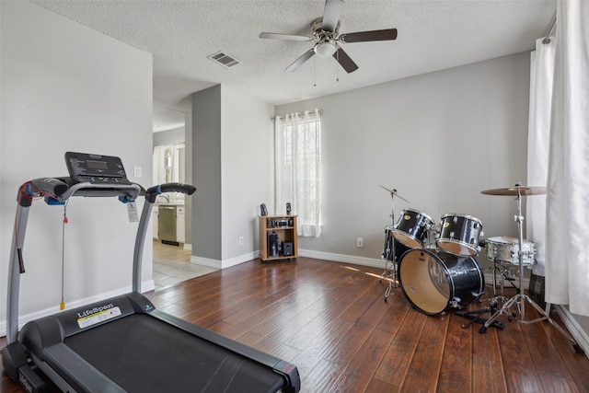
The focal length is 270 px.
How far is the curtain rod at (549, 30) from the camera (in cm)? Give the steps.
Edges: (555, 11), (543, 44)
Physical span ~ 32.6 cm
Span in the image = sqrt((555 - 543)**2 + (44 - 11)**2) = 35 px
Distance from the camera = focal length * physical span / span in the image = 270 * 32.6 / 35 = 251.5 cm
